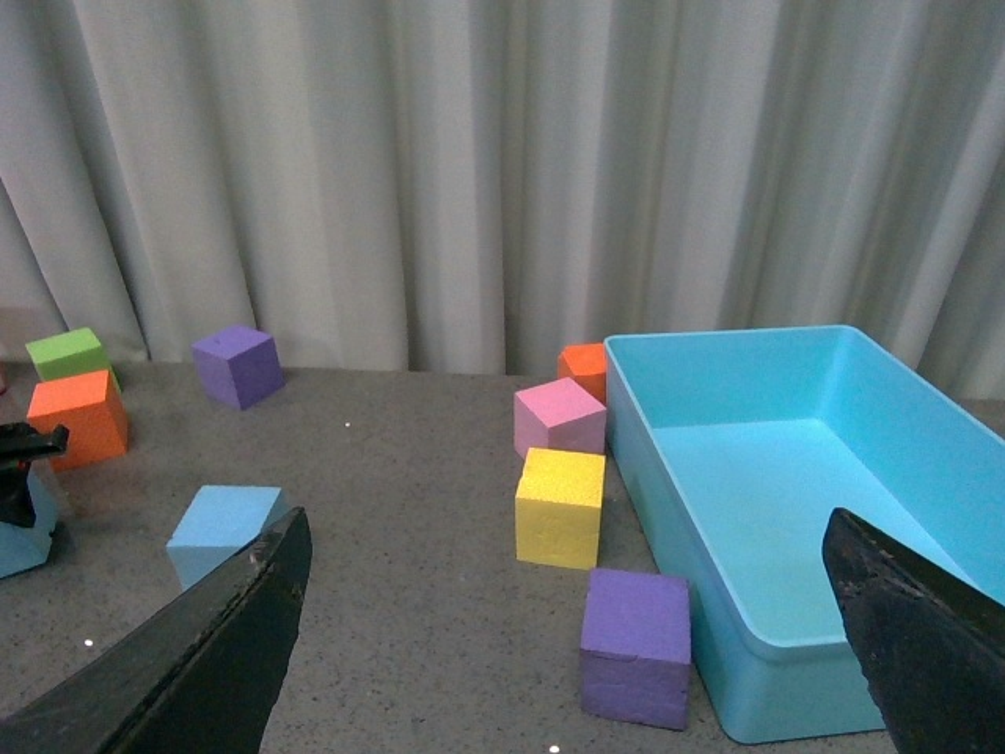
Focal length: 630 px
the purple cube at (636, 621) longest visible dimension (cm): 8.2
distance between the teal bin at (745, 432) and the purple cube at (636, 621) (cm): 31.4
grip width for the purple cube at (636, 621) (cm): 5.7
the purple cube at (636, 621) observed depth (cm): 34.9
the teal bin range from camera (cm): 60.5
